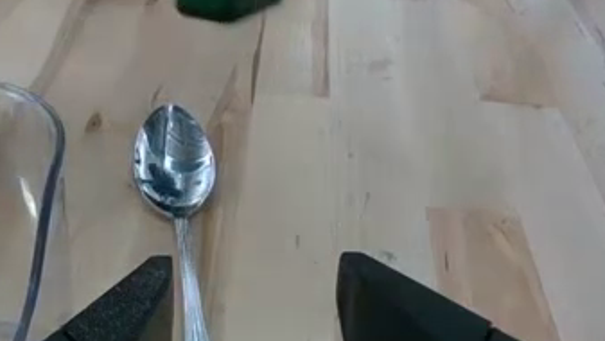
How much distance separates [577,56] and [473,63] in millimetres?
71

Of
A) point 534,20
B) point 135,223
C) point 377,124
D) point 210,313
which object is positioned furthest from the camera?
point 534,20

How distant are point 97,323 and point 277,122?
0.830 ft

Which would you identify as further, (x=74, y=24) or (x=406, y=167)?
(x=74, y=24)

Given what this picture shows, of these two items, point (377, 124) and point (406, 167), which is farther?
point (377, 124)

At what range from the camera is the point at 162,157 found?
0.870ft

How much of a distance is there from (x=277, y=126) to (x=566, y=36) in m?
0.227

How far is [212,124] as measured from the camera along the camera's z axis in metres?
0.313

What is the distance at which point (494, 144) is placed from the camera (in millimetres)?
329

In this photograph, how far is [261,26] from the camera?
395 mm

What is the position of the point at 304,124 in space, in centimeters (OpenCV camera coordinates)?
(0.0, -2.5, 32.3)

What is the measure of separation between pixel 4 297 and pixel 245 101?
16.9cm

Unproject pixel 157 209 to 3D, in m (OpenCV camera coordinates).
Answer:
(-0.066, 0.018, 0.258)

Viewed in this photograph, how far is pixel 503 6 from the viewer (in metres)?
0.450

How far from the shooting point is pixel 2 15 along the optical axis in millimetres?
375

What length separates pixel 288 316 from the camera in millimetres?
231

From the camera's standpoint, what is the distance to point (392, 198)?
28.9 centimetres

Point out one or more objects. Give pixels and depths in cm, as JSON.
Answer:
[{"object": "spoon", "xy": [178, 189], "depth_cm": 25.8}]
